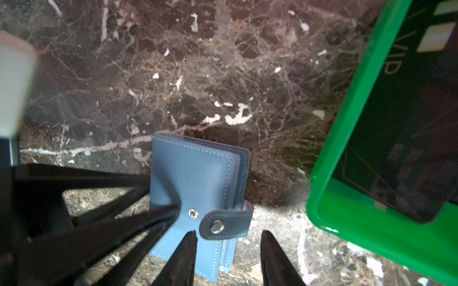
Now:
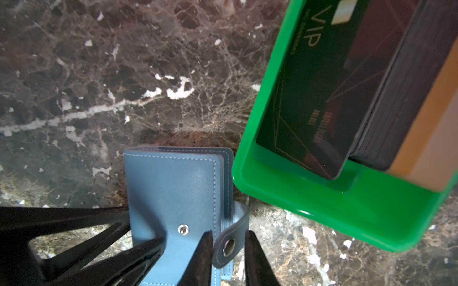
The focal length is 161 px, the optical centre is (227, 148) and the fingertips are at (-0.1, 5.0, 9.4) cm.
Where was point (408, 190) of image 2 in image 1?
out of view
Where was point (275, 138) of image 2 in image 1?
[343, 167]
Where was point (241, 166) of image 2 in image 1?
[317, 201]
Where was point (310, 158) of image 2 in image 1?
[392, 195]
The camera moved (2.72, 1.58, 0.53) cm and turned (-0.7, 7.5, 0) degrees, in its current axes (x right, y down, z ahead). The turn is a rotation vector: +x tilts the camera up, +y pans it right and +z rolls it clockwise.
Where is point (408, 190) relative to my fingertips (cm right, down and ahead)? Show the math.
Same point in image 1: out of view, so can't triangulate
Depth ≈ 8.2 cm
Right of the camera ≈ 9.3 cm
Down from the camera ≈ 2.0 cm
From the fingertips = (right, down, depth) − fingertips = (9.3, 2.0, 8.2) − (-0.1, 5.0, 9.4) = (9.4, -3.0, -1.2) cm
Would closing now pinch that exact spot? no
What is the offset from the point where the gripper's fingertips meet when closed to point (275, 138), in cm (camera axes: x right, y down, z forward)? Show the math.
Same point in image 1: (343, 167)
Lens distortion: small
With the camera's turn undone = (343, 167) rotated by (0.7, -7.5, 0) degrees = (313, 164)
Shift in x = 313 − 275 = 38 px
Pixels from centre = 313 − 227 = 86 px
Depth = (focal length × move right − pixels from centre × move ahead) ÷ shift = (161 × 2.72 − 86 × 0.53) ÷ 38 = (437.92 − 45.58) ÷ 38 = 392.34 ÷ 38 = 10.3 cm
Right of the camera = (x − centre x) × depth ÷ focal length = (275 − 227) × 10.3 ÷ 161 = 3.1 cm
Down from the camera = (y − centre y) × depth ÷ focal length = (138 − 148) × 10.3 ÷ 161 = -0.6 cm
From the fingertips = (right, down, depth) − fingertips = (3.1, -0.6, 10.3) − (-0.1, 5.0, 9.4) = (3.2, -5.6, 0.9) cm
Would closing now pinch that exact spot? no
